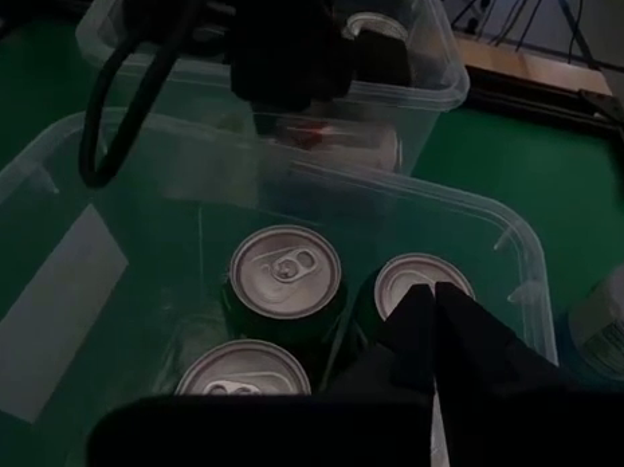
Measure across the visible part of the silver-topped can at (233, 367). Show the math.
Real span: about 4.6 cm
Edge pixels: (189, 367), (301, 367)
Apparent span = 301 - 189 = 112 px
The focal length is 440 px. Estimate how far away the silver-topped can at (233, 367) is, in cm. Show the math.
Distance from the camera = focal length * real span / apparent span = 440 * 4.6 / 112 = 18.1 cm
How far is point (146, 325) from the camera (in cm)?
30.6
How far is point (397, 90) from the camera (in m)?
0.30
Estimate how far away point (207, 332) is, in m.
0.31
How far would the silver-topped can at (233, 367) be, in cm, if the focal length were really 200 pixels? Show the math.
Distance from the camera = focal length * real span / apparent span = 200 * 4.6 / 112 = 8.2 cm
